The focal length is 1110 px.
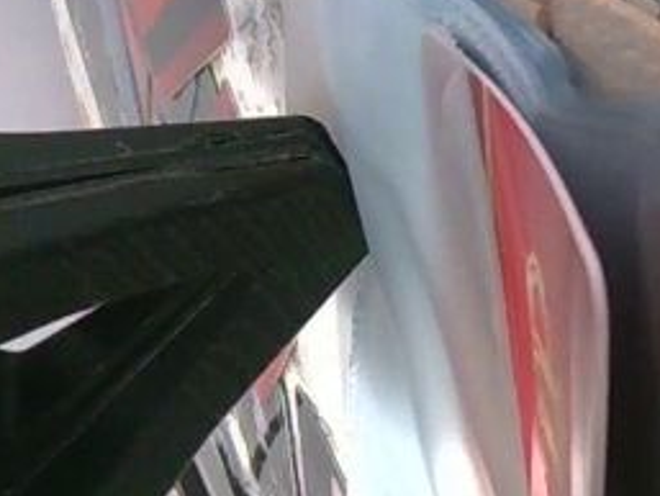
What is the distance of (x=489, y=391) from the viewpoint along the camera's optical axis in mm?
122

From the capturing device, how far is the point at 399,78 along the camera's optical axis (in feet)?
0.391

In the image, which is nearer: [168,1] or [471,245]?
[471,245]

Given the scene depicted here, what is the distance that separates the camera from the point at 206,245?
13.0 centimetres

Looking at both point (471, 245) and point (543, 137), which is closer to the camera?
point (543, 137)

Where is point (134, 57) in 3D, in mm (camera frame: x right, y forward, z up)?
(-55, 345, 56)

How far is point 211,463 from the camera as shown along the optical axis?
500 millimetres

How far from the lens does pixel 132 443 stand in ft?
0.463

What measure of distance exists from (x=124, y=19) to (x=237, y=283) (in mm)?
225

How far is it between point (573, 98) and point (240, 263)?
5.6 cm

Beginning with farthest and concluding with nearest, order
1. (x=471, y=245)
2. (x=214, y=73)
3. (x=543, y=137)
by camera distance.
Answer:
(x=214, y=73), (x=471, y=245), (x=543, y=137)

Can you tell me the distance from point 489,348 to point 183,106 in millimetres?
184

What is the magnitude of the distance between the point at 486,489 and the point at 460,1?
0.201ft

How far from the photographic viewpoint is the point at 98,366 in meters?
0.149

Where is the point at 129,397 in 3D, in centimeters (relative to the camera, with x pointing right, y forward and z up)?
(-2.4, 14.4, -1.8)

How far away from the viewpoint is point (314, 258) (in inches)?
5.37

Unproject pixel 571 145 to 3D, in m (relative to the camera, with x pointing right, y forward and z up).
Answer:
(0.019, 0.087, 0.008)

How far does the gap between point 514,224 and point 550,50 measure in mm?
18

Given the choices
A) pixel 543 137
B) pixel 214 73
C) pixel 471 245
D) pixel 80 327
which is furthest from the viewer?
pixel 214 73

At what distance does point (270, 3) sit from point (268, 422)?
145 mm

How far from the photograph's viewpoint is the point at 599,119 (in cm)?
8.4

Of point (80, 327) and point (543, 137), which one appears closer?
point (543, 137)

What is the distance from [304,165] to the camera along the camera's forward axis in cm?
13.1
